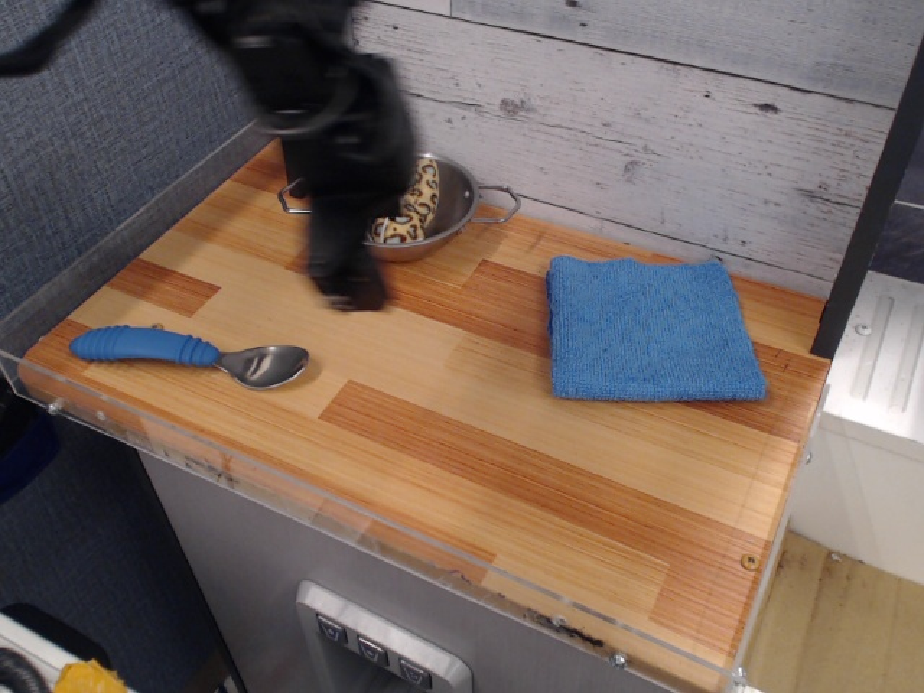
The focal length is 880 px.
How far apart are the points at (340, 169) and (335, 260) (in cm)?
3.6
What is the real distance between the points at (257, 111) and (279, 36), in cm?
3.9
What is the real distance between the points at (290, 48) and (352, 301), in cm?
13.2
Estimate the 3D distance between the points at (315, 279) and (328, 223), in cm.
2.9
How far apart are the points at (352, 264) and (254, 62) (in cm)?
8.8
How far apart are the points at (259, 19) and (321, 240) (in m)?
0.086
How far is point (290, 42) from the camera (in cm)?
29.0
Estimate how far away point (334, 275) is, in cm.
35.2
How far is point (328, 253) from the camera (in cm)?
34.0
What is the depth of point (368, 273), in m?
0.362
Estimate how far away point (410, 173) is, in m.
0.351
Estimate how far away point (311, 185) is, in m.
0.353
